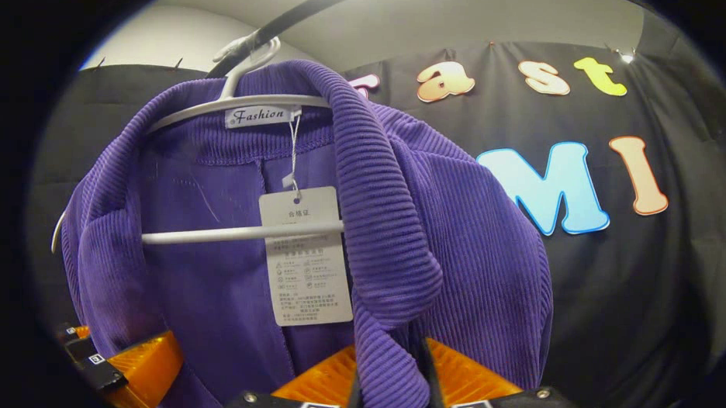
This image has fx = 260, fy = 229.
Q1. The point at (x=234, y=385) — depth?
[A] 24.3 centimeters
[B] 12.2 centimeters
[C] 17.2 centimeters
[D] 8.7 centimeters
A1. B

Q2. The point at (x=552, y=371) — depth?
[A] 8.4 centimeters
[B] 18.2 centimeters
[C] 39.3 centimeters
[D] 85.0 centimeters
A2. C

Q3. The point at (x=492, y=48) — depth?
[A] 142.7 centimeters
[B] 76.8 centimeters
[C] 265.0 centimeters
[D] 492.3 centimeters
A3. B

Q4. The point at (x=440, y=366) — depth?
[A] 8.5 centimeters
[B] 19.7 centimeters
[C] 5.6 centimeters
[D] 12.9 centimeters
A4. A

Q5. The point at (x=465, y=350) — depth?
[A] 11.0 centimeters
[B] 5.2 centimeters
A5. A

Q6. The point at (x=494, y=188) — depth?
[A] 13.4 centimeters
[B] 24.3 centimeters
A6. A

